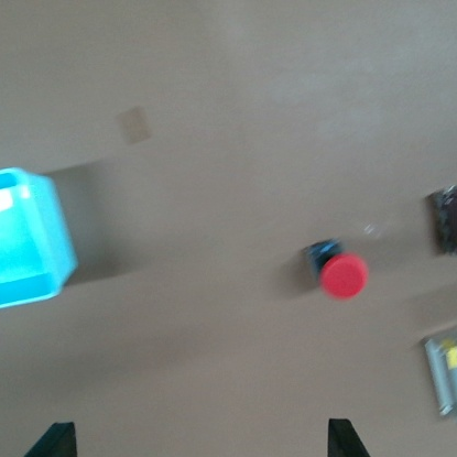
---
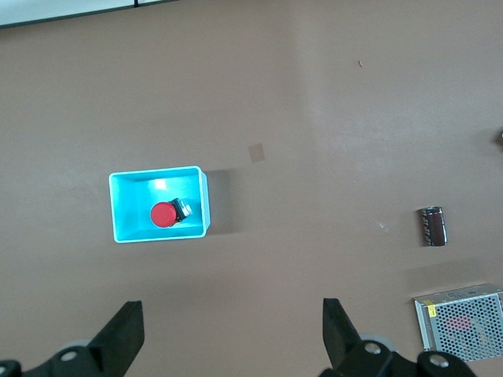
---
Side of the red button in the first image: right.
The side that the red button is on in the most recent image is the left.
